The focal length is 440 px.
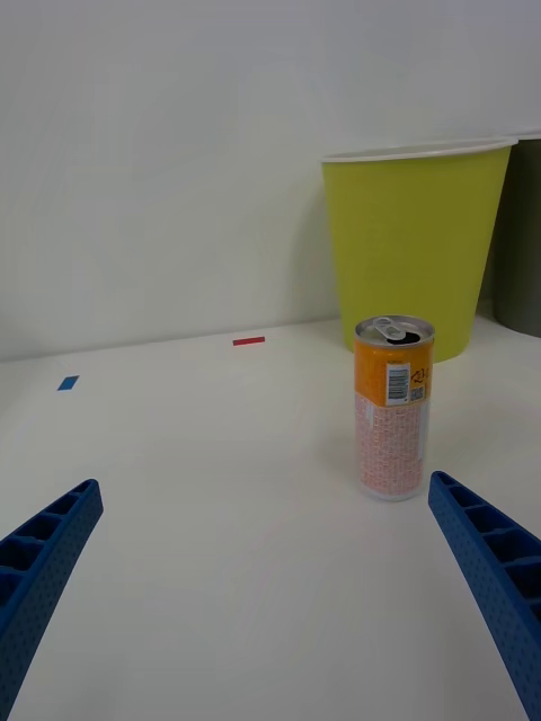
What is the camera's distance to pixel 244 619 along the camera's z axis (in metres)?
0.259

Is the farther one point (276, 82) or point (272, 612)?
point (276, 82)

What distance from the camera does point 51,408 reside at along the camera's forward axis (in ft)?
1.740

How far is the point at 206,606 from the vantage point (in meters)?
0.270

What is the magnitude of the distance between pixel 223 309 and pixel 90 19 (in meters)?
0.370

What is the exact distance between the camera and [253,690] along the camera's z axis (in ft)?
0.729

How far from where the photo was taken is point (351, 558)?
11.48 inches

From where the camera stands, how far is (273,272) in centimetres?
63.6

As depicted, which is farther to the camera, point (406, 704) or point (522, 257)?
point (522, 257)

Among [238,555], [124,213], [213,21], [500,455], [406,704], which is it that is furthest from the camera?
[124,213]

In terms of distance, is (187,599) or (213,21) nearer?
(187,599)

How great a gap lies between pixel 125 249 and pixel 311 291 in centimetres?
26.9

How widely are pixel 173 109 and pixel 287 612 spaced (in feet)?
1.787

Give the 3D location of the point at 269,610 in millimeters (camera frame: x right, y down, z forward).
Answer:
(1, 148, 263)

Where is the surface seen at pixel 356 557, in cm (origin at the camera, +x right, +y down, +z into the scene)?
(5.8, 12.9, 29.2)

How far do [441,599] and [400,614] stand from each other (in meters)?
0.027

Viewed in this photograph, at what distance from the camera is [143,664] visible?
0.788 ft

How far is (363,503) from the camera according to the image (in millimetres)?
338

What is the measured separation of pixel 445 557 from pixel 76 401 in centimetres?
43.8

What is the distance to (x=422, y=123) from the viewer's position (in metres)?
0.561

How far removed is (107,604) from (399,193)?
0.415 m

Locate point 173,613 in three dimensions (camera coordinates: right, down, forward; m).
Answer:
(-0.058, 0.152, 0.267)

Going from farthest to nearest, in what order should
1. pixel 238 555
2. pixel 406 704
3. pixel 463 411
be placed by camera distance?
pixel 463 411 > pixel 238 555 > pixel 406 704
